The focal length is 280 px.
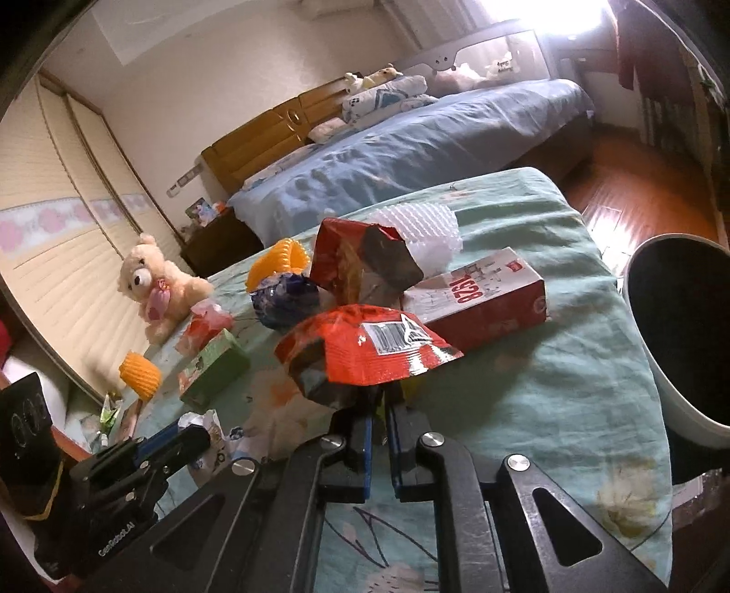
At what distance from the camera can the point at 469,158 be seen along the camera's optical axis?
0.626 m

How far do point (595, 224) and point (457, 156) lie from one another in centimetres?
66.3

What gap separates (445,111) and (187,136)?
2139 millimetres

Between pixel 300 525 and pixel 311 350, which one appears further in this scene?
pixel 311 350

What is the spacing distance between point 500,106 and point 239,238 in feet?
6.179

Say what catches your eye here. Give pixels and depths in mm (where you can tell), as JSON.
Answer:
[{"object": "red snack bag", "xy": [365, 351], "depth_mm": 97}, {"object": "floral-covered worktop", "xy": [570, 365], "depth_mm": 125}, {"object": "dark bin", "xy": [685, 338]}]

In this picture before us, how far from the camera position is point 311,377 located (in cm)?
10.0

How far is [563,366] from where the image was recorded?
0.417 ft

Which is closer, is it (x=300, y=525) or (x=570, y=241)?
(x=300, y=525)

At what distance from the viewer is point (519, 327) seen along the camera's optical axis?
0.152 m

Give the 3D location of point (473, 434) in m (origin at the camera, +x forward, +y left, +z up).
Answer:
(0.128, -0.053, -0.061)

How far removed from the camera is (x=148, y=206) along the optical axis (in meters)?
1.515

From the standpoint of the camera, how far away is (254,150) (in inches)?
74.42

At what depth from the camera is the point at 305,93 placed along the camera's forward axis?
6.203 feet

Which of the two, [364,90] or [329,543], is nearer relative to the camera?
[329,543]

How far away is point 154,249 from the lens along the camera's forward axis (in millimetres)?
439

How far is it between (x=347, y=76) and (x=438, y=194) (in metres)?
1.704

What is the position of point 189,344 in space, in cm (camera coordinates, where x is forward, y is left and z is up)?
(33.4, 25.2, -4.2)
